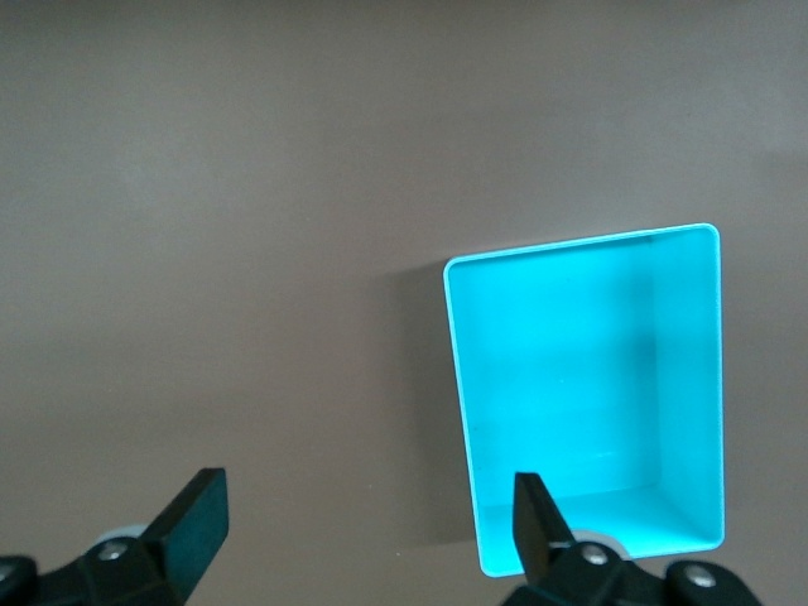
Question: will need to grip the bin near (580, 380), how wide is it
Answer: 25.9cm wide.

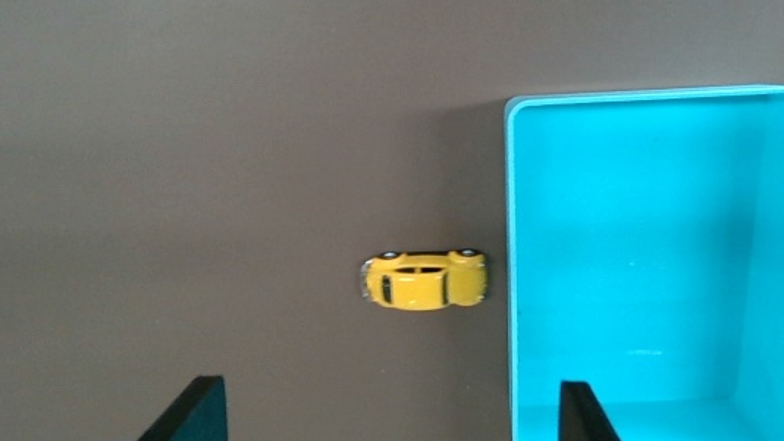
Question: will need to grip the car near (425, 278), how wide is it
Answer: 5.0cm wide.

